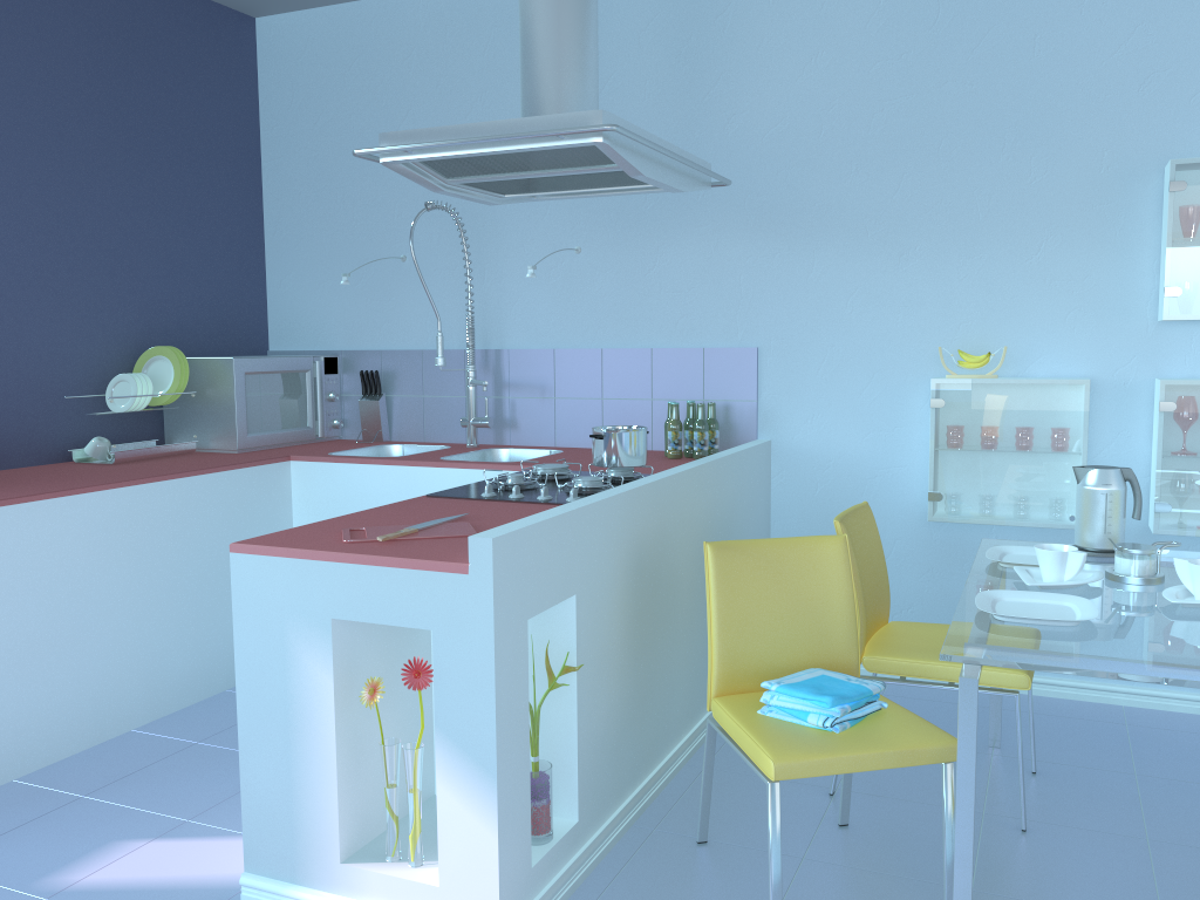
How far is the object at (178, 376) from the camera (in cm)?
377.9
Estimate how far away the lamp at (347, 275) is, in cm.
397.5
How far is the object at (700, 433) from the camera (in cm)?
347.4
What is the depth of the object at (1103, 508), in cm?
267.8
